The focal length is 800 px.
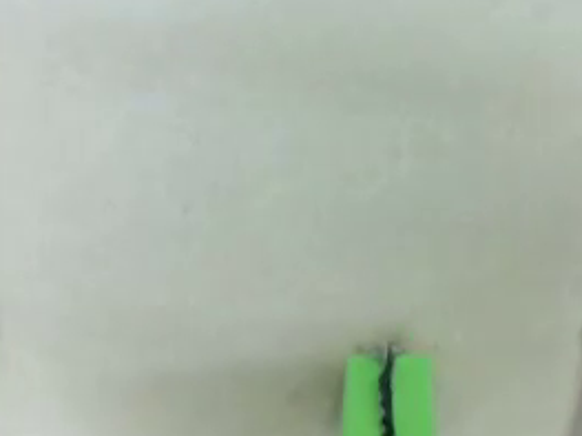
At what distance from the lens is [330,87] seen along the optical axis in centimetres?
12.5

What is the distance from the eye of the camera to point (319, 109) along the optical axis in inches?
4.97

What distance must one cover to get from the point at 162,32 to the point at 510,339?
3.17 inches

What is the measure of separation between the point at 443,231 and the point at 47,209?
0.233ft

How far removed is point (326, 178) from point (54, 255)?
0.054 meters

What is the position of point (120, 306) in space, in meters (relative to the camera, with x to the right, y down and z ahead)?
(-0.031, 0.016, 0.143)

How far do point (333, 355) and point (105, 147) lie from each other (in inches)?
2.13

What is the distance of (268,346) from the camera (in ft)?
0.459

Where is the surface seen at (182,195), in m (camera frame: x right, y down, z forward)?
(-0.018, -0.004, 0.133)

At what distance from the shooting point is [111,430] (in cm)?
15.2

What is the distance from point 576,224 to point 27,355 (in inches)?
4.25

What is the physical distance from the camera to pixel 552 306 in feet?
0.442

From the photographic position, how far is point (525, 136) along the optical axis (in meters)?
0.125

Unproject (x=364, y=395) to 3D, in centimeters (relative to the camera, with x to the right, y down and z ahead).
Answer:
(1.2, 2.9, 12.8)

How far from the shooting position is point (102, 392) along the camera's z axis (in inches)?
5.92

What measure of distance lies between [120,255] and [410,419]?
0.191 feet

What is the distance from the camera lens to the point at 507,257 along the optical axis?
132 mm

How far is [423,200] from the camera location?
13.0 cm
